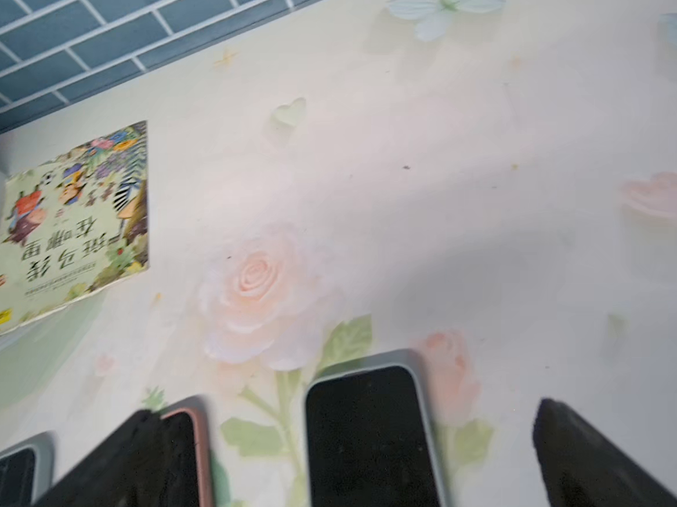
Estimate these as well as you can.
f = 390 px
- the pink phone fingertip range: 20.9 cm
